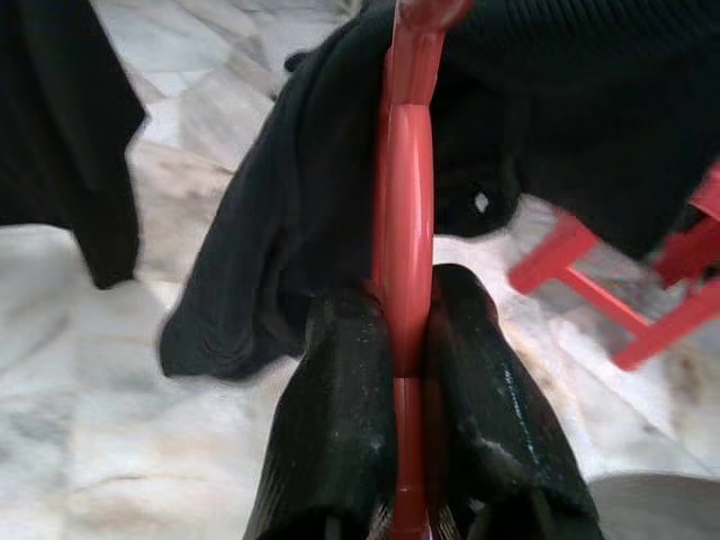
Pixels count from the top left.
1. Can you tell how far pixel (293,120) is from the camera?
11.6 cm.
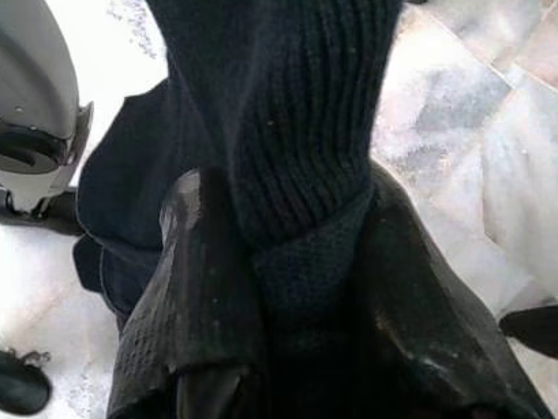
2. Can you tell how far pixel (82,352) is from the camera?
70.5 cm.
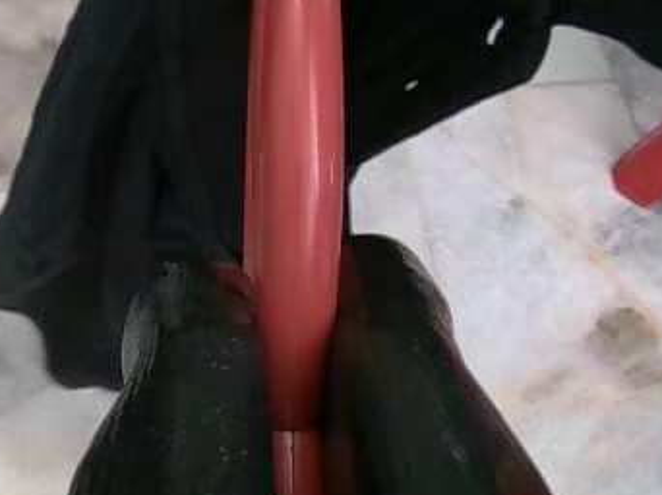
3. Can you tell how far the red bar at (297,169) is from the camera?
8.4 cm.
